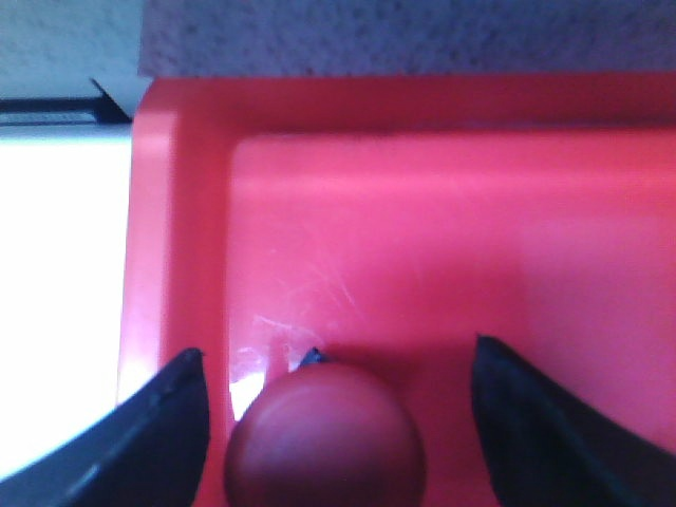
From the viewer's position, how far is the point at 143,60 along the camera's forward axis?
0.444 ft

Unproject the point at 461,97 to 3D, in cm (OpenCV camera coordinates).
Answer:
(4.0, -4.6, 16.6)

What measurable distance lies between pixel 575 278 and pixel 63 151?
189mm

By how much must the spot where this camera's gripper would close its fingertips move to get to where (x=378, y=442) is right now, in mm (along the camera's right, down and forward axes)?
(5, 5, -20)

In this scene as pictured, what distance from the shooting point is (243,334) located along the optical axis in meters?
0.177

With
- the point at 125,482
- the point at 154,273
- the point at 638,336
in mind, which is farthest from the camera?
the point at 638,336

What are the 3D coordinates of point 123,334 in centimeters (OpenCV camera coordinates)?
(-6.1, 2.7, 15.1)

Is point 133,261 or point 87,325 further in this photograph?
point 87,325

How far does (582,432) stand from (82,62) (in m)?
0.140

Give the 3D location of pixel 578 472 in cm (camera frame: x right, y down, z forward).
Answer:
(3.3, 3.1, 7.0)

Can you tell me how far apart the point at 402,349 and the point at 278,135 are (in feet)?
0.287

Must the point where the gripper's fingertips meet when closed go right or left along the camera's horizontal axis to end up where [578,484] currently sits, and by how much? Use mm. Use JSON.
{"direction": "right", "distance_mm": 30}

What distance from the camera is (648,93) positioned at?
6.41 inches

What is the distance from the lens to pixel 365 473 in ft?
0.311

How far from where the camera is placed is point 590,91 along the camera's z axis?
0.532 feet

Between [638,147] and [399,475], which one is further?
[638,147]

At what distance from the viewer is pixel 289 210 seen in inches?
7.32

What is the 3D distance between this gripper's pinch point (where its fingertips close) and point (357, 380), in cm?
1.6

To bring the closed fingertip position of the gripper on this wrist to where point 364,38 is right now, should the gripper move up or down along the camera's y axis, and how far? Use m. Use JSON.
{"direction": "up", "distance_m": 0.079}

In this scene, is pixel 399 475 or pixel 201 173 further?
pixel 201 173

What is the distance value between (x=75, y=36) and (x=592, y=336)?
0.176m

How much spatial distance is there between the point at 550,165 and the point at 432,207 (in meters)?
0.045

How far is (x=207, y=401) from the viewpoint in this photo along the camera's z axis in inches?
4.46

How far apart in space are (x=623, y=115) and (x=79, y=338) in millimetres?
201

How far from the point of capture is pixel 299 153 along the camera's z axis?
0.189 metres

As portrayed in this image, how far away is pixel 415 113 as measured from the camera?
17.6cm

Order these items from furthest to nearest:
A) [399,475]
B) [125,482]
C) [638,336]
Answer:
[638,336] > [399,475] > [125,482]
